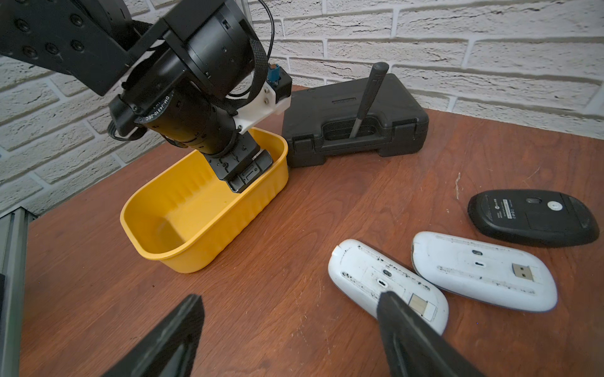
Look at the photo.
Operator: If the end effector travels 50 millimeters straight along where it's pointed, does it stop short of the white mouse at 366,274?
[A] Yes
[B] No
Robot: [A]
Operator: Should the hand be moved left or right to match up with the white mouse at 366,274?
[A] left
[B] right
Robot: [B]
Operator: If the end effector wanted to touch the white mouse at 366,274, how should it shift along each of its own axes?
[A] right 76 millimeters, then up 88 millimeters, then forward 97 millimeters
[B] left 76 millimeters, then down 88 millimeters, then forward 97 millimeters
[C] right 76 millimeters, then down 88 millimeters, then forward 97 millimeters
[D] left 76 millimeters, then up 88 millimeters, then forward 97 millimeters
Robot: [C]
